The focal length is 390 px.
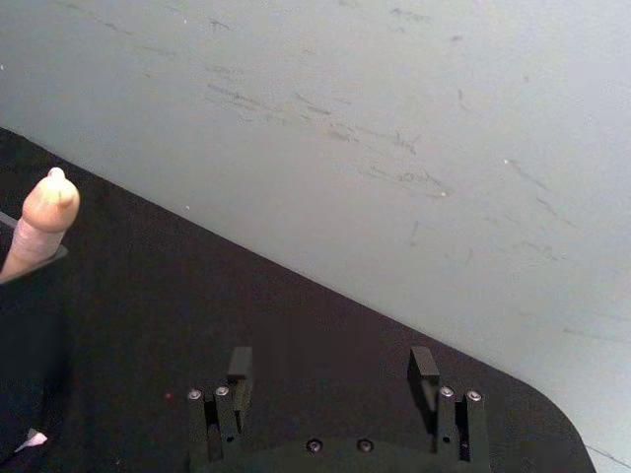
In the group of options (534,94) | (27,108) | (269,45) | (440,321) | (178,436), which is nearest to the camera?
(178,436)

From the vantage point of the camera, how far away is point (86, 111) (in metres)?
0.47

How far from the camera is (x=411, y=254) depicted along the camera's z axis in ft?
1.37

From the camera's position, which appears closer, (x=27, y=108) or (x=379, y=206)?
(x=379, y=206)

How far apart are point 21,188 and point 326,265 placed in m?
0.33

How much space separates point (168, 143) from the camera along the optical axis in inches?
17.74

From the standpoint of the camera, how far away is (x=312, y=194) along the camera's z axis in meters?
0.42

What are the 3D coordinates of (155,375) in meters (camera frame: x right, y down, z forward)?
(-0.114, 0.100, 0.278)

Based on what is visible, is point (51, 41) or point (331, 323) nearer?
point (331, 323)

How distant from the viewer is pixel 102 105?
18.04 inches

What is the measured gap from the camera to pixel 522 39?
324 millimetres

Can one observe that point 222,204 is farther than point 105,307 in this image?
Yes

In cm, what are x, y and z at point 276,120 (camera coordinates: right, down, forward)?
(-3.8, -12.2, 40.6)

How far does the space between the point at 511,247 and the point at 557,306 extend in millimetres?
81

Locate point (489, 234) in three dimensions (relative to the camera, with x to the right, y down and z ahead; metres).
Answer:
(0.177, -0.003, 0.388)

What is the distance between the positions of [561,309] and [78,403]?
0.43m

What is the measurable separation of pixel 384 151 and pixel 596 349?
0.989 feet

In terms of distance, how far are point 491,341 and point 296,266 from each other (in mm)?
234

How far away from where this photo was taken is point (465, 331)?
0.43 meters

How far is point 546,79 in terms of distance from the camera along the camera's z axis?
12.93 inches

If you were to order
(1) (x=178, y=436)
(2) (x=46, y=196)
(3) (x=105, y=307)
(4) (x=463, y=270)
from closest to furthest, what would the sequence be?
(2) (x=46, y=196)
(1) (x=178, y=436)
(3) (x=105, y=307)
(4) (x=463, y=270)

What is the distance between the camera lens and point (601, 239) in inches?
14.21

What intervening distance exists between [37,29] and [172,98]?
183 millimetres
